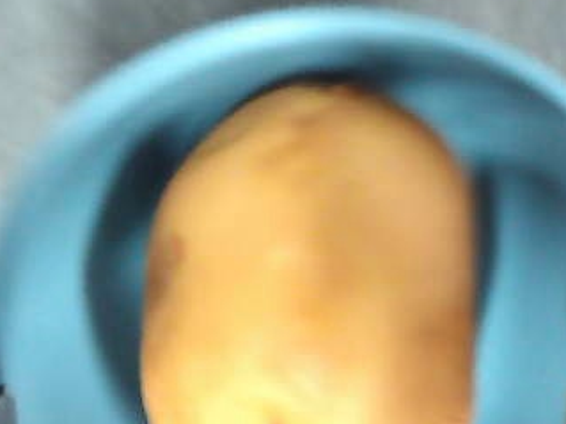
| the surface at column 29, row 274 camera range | 5.8 in. |
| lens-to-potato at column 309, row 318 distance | 5.4 in. |
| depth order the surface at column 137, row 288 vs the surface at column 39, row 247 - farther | The surface at column 137, row 288. |
